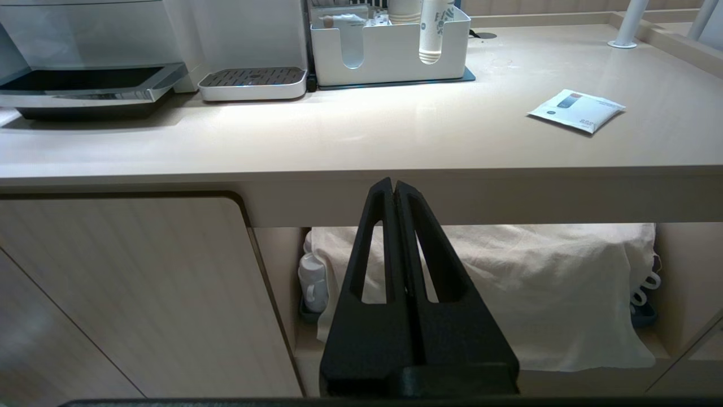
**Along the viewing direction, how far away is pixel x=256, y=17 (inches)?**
25.7

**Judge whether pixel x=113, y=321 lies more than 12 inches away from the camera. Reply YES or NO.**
YES

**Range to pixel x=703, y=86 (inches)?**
24.8

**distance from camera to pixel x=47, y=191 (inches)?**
20.6

